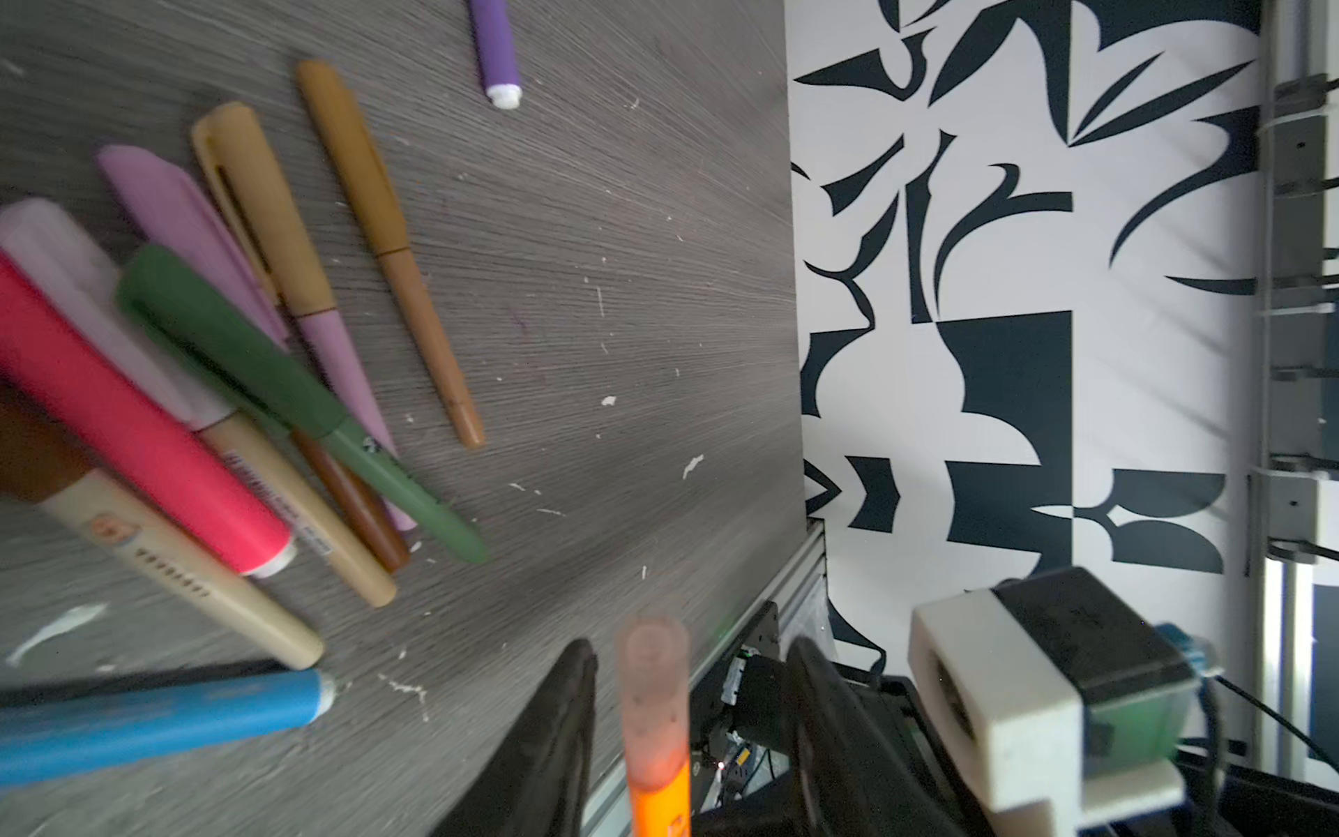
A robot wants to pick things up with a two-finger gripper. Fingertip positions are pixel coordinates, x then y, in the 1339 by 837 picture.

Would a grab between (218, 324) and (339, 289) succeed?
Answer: No

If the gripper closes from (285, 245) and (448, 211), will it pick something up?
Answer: No

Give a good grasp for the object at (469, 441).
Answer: [[355, 296], [434, 273]]

